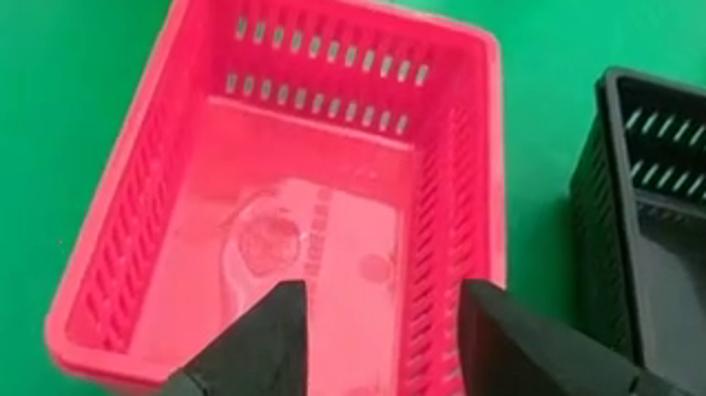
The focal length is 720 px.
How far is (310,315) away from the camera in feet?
0.799

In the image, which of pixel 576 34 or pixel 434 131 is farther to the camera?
pixel 576 34

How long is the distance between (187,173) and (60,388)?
8.9 centimetres

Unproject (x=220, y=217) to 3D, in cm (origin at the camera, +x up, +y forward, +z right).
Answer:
(-0.7, 25.9, -4.9)

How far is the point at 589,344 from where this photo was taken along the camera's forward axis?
0.083 m

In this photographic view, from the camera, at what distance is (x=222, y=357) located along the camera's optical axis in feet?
0.251

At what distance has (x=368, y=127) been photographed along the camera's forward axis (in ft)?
0.956

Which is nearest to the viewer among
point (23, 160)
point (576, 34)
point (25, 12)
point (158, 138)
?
point (158, 138)

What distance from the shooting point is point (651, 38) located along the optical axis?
0.387 meters

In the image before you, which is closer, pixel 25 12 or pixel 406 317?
pixel 406 317

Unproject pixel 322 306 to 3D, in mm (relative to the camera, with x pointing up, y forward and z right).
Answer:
(-37, 247, -11)

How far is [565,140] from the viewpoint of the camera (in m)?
0.327

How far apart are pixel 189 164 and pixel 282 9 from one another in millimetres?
67

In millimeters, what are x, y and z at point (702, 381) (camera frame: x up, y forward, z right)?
(-67, 267, 126)

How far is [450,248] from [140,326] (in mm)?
102

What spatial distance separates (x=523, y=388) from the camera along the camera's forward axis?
3.22 inches

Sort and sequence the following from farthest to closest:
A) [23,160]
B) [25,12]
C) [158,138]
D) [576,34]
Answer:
[576,34]
[25,12]
[23,160]
[158,138]

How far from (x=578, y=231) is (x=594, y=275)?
0.033 metres

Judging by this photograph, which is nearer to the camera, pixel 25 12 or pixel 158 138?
pixel 158 138

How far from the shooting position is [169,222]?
25.1 centimetres

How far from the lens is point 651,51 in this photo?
380 millimetres

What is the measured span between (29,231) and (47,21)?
106 millimetres

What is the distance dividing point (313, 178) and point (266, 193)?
20 mm
